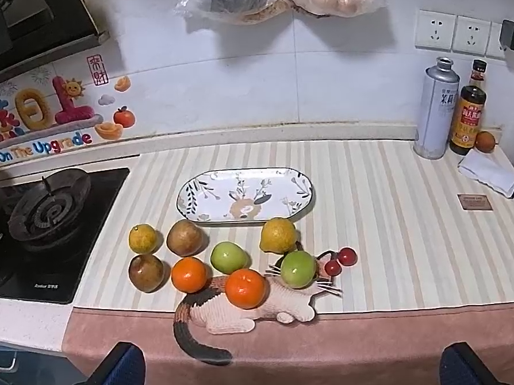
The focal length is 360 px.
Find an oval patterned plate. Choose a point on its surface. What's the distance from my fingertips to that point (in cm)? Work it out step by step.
Where the fingertips would meet: at (294, 341), depth: about 12.9 cm
Oval patterned plate: at (219, 196), depth: about 73.2 cm
Forward = object depth - fingertip depth = 73.2 - 12.9 = 60.3 cm
Right of the fingertips: about -15.3 cm
Down from the fingertips: about -13.4 cm
Total distance = sqrt(forward^2 + right^2 + down^2) = sqrt(60.3^2 + (-15.3)^2 + (-13.4)^2) = 63.6 cm
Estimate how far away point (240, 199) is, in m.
0.724
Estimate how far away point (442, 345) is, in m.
0.500
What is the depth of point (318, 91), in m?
0.766
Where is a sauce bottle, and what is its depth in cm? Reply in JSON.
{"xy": [465, 129], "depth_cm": 74.5}
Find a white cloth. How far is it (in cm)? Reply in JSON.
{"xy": [478, 165], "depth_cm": 74.9}
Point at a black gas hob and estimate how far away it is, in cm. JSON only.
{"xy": [5, 266], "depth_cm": 64.4}
